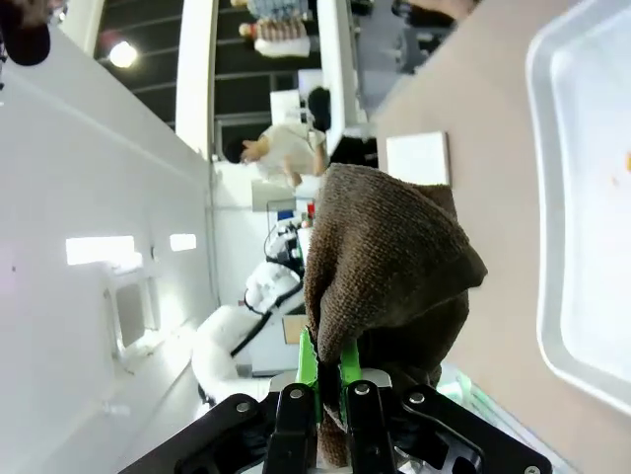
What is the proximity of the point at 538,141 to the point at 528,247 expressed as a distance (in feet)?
0.448

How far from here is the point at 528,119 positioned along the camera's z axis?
364 mm

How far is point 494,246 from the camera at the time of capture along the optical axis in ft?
1.556

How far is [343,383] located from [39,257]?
7.698 feet

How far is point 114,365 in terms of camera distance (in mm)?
2470

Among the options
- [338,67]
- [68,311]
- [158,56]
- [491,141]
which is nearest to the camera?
[491,141]

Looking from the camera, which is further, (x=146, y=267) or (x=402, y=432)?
(x=146, y=267)

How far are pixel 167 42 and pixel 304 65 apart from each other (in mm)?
2404

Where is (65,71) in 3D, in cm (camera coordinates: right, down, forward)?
(-176.3, -120.2, 189.3)

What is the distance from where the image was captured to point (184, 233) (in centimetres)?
451.0

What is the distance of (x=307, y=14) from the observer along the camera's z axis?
4083mm

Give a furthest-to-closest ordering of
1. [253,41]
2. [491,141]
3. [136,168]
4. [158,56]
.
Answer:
[158,56]
[253,41]
[136,168]
[491,141]

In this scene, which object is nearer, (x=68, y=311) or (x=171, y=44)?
(x=68, y=311)

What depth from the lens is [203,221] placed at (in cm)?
540.4

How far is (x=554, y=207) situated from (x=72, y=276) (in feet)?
8.558

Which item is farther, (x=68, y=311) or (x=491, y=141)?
(x=68, y=311)

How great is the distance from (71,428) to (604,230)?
2.635 metres

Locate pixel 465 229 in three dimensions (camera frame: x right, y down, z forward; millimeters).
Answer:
(247, -22, 561)

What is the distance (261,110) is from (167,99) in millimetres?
1616

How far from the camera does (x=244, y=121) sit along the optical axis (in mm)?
5789

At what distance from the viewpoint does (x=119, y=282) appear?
275.7 centimetres

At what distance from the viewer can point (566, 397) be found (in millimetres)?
306

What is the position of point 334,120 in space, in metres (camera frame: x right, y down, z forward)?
(0.102, -0.673, 1.924)
